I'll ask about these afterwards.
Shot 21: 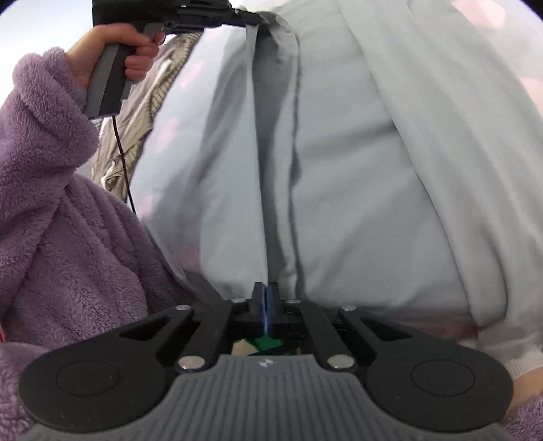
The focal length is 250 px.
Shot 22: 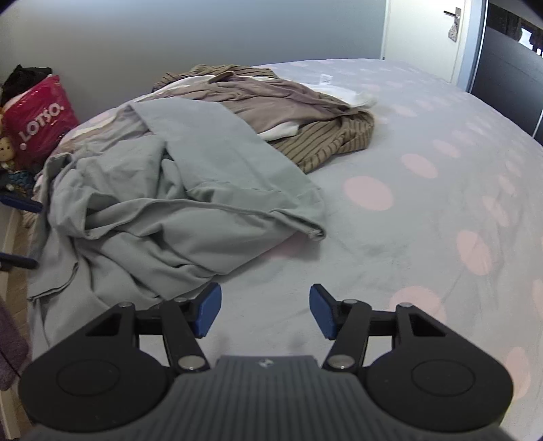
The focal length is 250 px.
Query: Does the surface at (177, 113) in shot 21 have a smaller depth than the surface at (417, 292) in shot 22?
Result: nope
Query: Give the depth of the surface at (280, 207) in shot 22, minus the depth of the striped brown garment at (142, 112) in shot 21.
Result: -194 millimeters
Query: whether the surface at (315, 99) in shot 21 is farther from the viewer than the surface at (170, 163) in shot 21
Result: nope
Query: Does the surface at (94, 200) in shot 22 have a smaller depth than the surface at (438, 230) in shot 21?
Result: nope
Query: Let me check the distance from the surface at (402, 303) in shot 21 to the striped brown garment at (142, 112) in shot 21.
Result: 587 millimeters
